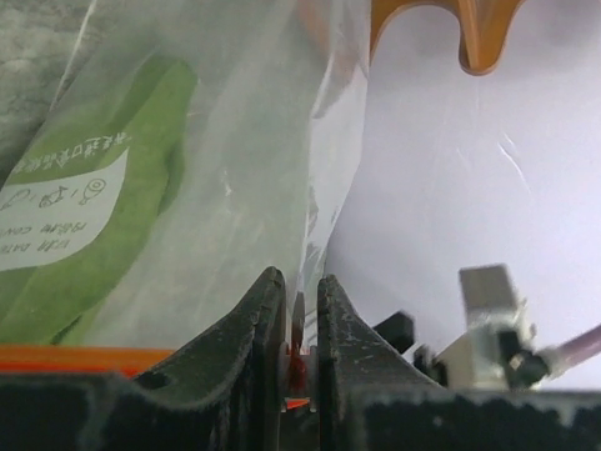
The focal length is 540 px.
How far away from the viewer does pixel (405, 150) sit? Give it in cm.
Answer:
Approx. 71.0 cm.
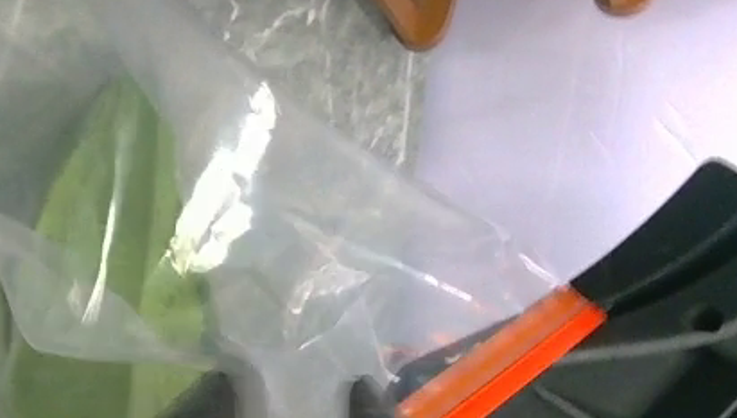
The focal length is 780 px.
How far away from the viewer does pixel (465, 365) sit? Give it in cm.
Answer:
Approx. 17.8 cm.
